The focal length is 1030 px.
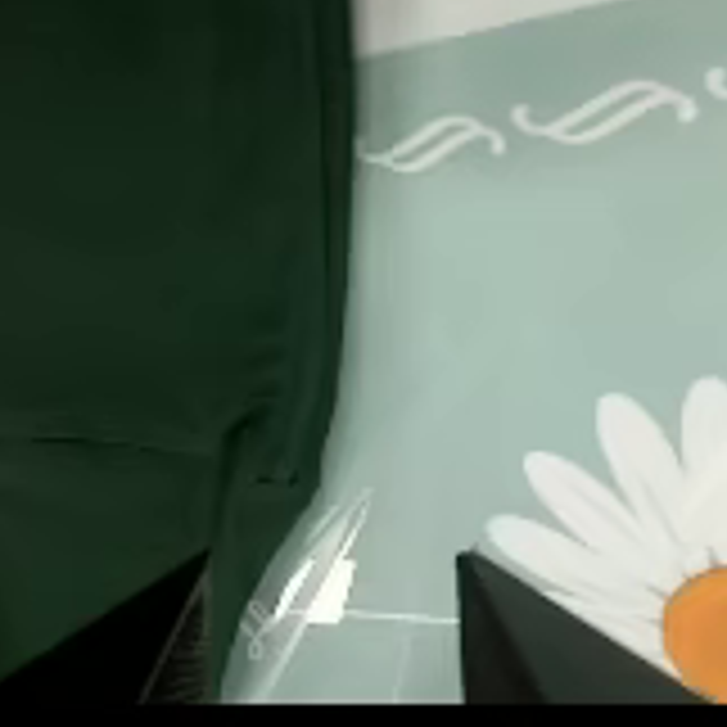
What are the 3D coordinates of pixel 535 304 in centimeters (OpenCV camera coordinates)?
(3.8, -1.3, 23.2)

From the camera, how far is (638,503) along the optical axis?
0.795ft

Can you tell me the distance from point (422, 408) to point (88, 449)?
11.2 centimetres

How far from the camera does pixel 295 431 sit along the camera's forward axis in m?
0.273

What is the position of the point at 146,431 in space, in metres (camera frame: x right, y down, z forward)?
(-0.062, 0.019, 0.295)

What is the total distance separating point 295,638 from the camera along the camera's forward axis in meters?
0.308

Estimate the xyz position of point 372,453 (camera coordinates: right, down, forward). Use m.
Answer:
(0.002, 0.023, 0.267)

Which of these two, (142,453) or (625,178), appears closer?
(625,178)

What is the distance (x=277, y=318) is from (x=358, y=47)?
7.0cm

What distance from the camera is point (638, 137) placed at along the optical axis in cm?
20.9

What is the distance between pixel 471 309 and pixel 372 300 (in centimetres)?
2.5

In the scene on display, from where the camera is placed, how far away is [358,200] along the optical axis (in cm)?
24.0

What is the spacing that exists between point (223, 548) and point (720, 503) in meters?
0.139

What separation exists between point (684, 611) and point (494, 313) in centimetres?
8.5

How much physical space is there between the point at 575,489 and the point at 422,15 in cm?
11.3

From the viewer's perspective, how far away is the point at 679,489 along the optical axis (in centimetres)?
23.7

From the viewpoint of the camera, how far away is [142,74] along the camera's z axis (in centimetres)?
24.6

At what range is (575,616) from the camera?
0.161 m

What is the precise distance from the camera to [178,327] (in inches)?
10.79
